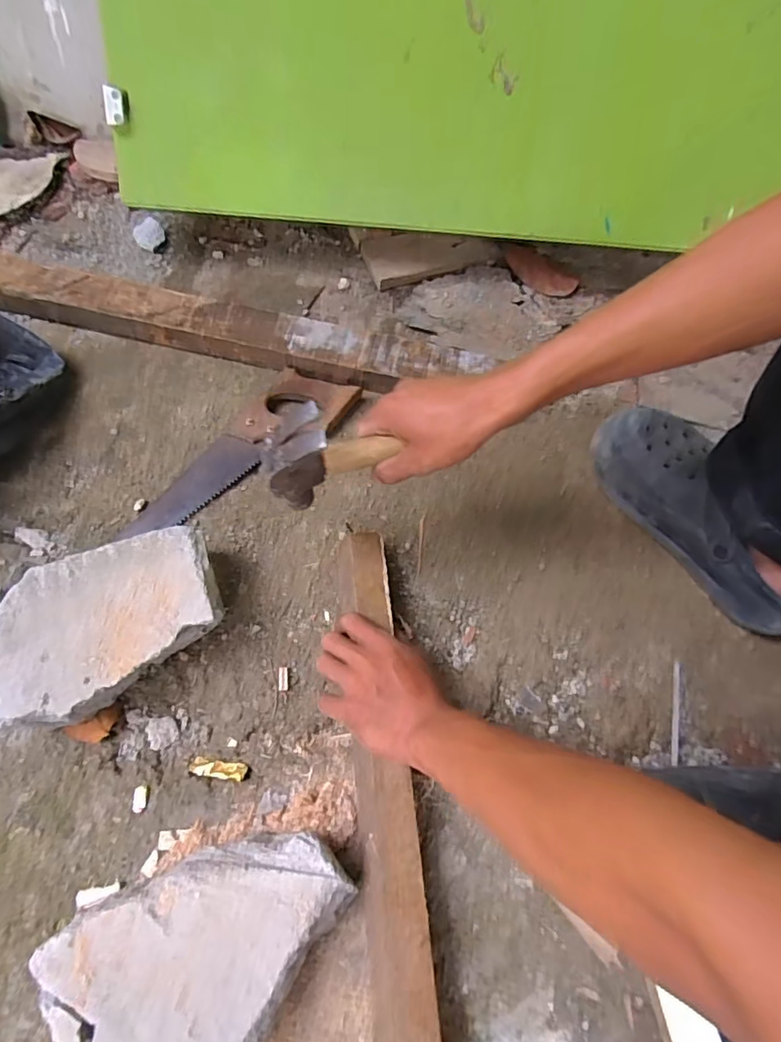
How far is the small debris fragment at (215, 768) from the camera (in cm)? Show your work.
Endpoints: (188, 766), (249, 773)
Real span ≈ 5.7 cm
Span in the image = √((249 - 188)² + (773 - 766)²) = 61 px
Focal length ≈ 520 px
Depth = focal length × real span / span in the image = 520 × 5.7 / 61 = 48.6 cm
